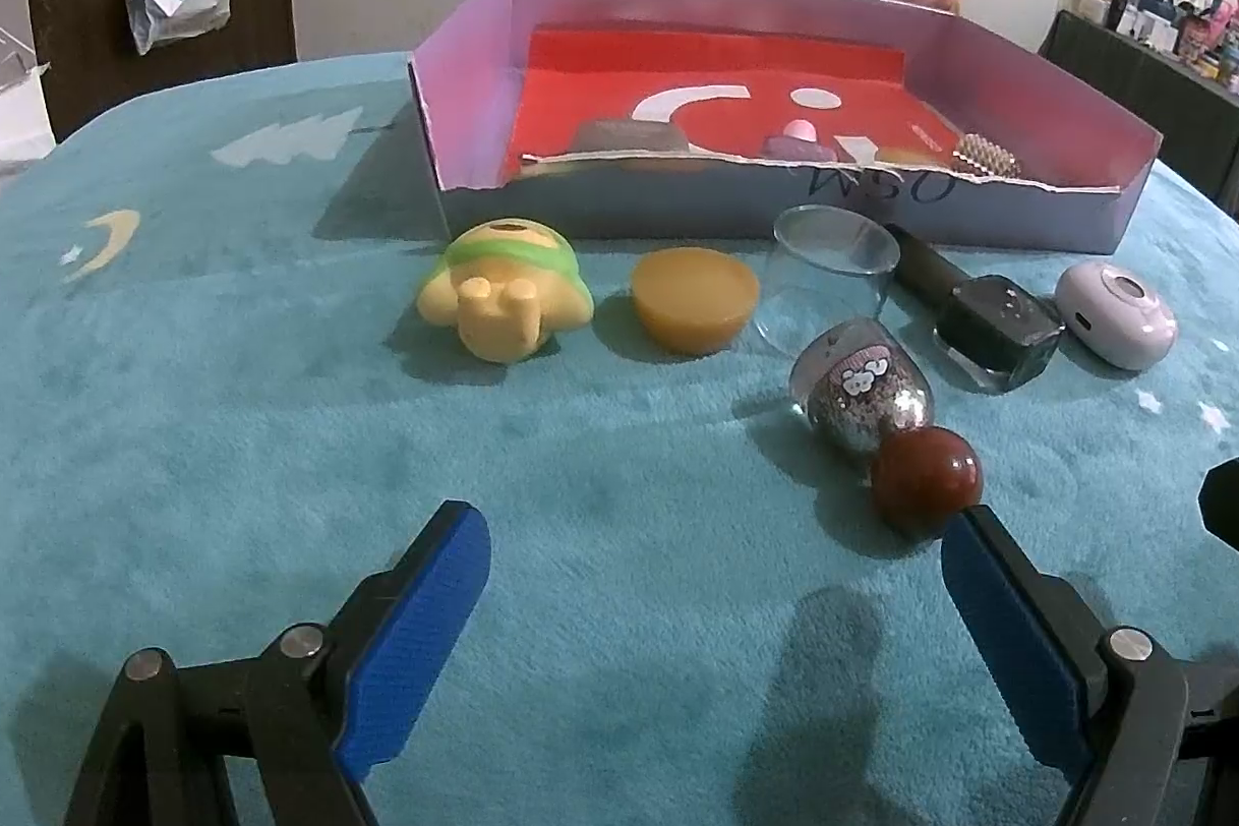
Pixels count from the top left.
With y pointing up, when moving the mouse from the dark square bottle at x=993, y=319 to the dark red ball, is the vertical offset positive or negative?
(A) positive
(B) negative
B
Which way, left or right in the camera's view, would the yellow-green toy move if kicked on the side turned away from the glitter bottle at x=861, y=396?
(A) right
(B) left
A
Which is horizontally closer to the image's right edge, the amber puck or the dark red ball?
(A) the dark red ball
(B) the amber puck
A
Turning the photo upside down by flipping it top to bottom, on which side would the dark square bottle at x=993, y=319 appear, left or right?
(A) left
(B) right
B
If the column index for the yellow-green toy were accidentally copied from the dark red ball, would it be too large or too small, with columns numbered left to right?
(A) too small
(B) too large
B
